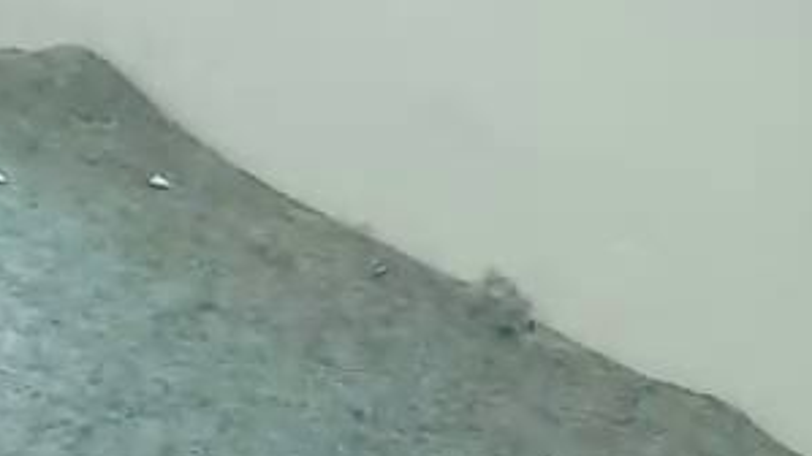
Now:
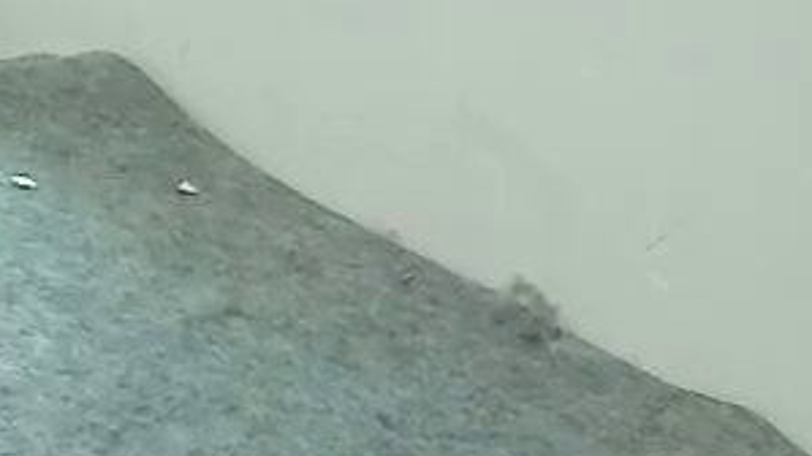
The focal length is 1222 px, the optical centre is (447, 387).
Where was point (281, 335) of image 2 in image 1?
[253, 329]
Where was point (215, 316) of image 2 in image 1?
[187, 310]
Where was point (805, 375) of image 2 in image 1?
[777, 366]
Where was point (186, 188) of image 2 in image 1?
[157, 182]
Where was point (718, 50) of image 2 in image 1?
[688, 41]
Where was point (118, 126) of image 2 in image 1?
[87, 120]
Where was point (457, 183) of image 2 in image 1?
[430, 175]
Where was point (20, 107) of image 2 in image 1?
out of view
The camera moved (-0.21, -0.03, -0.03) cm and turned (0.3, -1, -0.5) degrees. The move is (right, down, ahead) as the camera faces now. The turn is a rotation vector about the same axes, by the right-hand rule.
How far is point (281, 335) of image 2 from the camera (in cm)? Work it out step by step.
Same point in image 1: (253, 329)
Lens distortion: small
Corrected for the turn = (253, 329) rotated by (-0.3, 1, 0.5) degrees = (275, 334)
Shift in x = 275 - 281 = -6 px, too small to triangulate
Estimated depth ≈ 43.9 cm
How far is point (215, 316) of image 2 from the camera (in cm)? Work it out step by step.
Same point in image 1: (187, 310)
Lens distortion: small
Corrected for the turn = (187, 310) rotated by (-0.3, 1, 0.5) degrees = (210, 315)
Shift in x = 210 - 215 = -5 px, too small to triangulate
Estimated depth ≈ 43.7 cm
